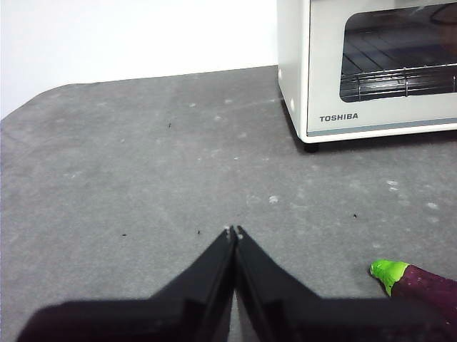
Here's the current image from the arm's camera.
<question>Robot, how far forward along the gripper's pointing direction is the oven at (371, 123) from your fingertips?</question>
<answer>about 252 millimeters</answer>
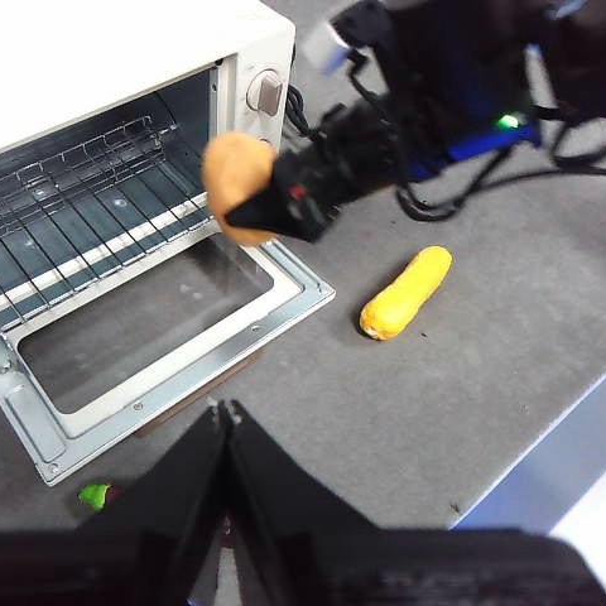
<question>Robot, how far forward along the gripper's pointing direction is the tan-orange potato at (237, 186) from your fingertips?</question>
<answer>about 306 millimeters</answer>
